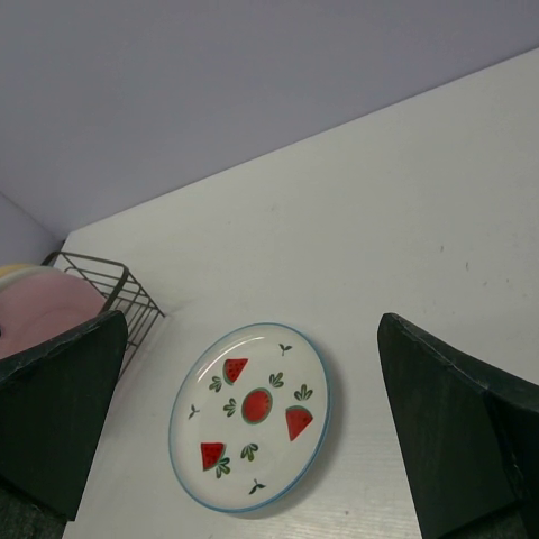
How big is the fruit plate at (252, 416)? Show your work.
Real size ≈ 20.5 cm
Edge pixels: (205, 506), (293, 330)
Size in pixels = sqrt((293 - 205)^2 + (506 - 330)^2) = 197 px
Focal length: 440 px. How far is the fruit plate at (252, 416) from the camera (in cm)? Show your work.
Distance from the camera = focal length * real size / size in pixels = 440 * 20.5 / 197 = 45.8 cm
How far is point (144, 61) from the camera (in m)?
0.674
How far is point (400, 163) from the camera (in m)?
0.596
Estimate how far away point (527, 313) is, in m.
0.400
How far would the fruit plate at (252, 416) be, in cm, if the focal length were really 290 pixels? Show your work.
Distance from the camera = focal length * real size / size in pixels = 290 * 20.5 / 197 = 30.2 cm
